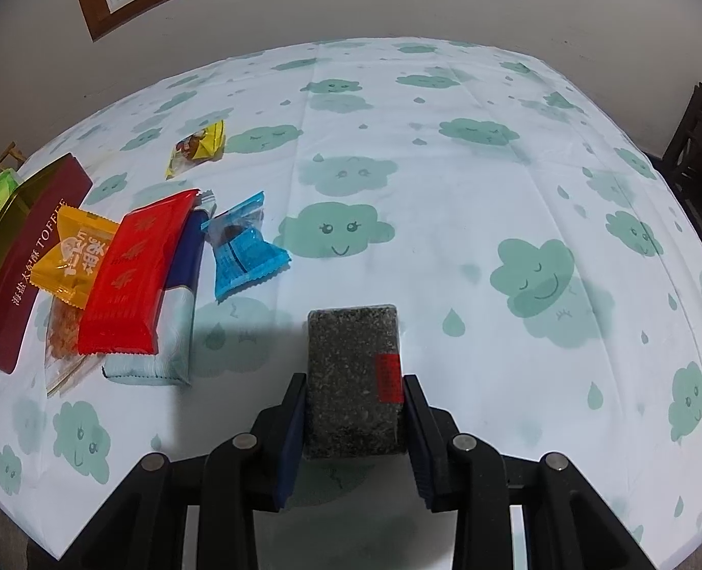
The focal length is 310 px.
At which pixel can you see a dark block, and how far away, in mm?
[352, 380], 106 mm

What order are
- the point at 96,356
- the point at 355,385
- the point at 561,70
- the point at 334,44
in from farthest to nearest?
the point at 561,70 → the point at 334,44 → the point at 96,356 → the point at 355,385

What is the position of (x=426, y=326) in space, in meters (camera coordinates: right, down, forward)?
(0.035, 0.019, 0.143)

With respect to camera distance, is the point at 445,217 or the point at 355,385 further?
the point at 445,217

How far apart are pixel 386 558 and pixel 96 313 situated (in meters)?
0.180

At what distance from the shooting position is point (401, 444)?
0.096 metres

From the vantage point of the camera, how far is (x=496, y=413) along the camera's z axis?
0.118m

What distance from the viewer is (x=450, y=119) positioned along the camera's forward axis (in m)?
0.243

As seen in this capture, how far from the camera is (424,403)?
0.096m

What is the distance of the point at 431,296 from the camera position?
152mm

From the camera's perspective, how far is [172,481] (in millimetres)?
60

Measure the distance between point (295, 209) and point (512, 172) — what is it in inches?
6.28

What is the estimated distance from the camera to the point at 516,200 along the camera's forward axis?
0.185 m

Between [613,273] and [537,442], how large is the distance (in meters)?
0.125

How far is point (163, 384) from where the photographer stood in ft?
0.441

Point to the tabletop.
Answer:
[461, 202]

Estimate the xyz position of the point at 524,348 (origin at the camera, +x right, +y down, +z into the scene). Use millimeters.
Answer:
(83, 30, 132)

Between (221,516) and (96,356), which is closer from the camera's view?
(221,516)

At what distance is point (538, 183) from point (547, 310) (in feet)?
0.360
